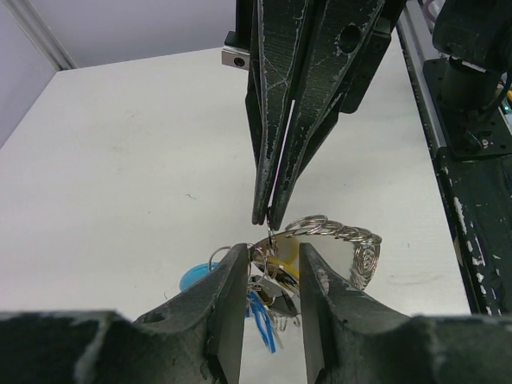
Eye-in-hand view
Q1. lateral offset of the yellow-tagged key at (286, 257) from the gripper fingers?
A1. right 0.7 centimeters

Q2. what is distance of the yellow-tagged key at (286, 257) to the camera
A2. 16.2 centimeters

